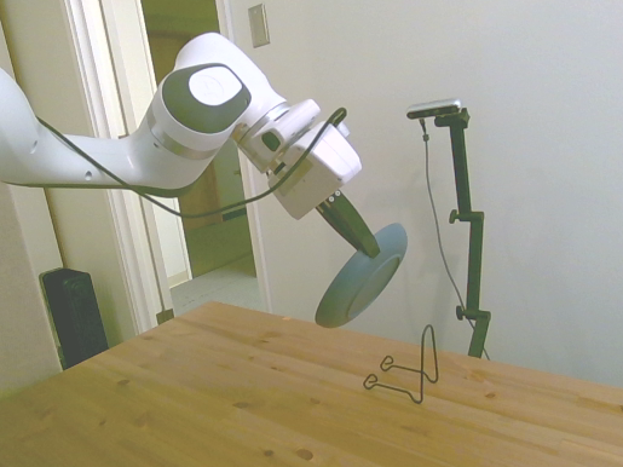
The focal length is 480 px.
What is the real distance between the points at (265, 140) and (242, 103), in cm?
5.1
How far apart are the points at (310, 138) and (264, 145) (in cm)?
6.8
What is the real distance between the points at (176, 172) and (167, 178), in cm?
1.8
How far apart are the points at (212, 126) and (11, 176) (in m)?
0.20
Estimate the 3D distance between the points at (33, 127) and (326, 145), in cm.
29.2
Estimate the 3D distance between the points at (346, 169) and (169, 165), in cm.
20.7
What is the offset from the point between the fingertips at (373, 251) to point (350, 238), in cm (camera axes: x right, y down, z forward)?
-3.0, -1.6, 0.0
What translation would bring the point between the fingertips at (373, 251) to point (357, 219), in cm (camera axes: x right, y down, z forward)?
-2.3, -4.1, -1.7
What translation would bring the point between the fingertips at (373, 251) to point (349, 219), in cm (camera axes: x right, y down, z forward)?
-3.5, -4.0, -2.1
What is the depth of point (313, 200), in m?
0.62
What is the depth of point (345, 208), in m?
0.61
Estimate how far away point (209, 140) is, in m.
0.53
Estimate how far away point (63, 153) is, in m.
0.52
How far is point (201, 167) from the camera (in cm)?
58.1
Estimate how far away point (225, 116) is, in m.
0.52
